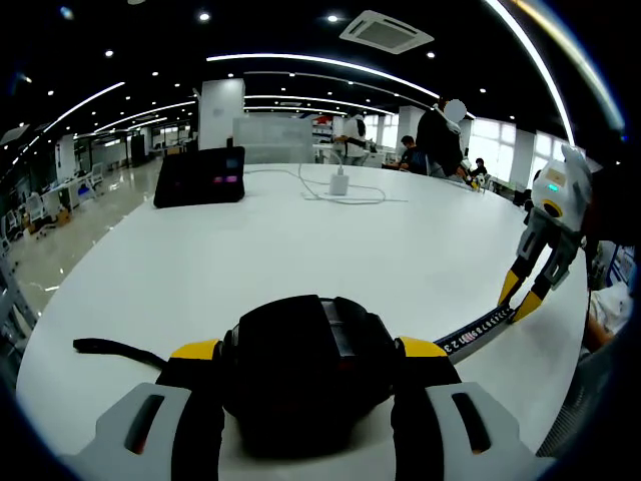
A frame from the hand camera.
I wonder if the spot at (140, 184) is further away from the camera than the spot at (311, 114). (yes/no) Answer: No.
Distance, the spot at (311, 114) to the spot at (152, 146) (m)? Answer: 4.76
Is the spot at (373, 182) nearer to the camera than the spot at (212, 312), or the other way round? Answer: spot at (212, 312)
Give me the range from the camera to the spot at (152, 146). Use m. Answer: 4.24
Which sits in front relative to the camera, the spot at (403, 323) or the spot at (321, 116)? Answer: spot at (403, 323)
